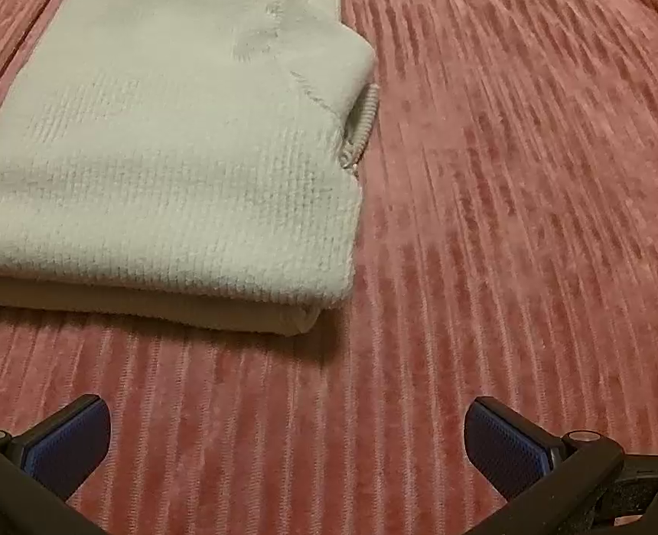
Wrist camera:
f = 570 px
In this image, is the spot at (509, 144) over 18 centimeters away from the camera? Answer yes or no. yes
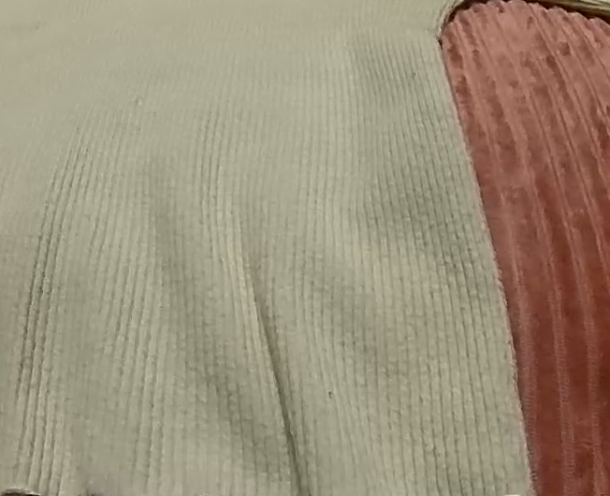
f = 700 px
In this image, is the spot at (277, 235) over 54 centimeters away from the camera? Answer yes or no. no
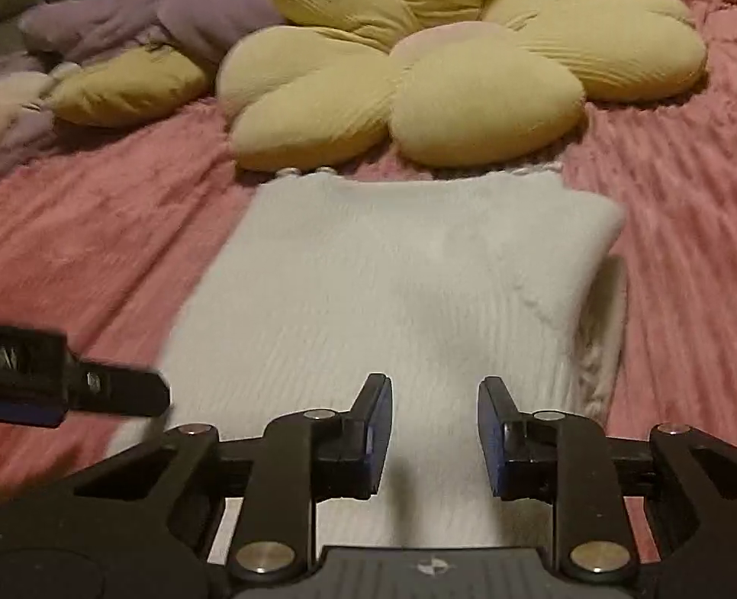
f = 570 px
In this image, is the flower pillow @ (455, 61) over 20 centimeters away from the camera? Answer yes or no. yes
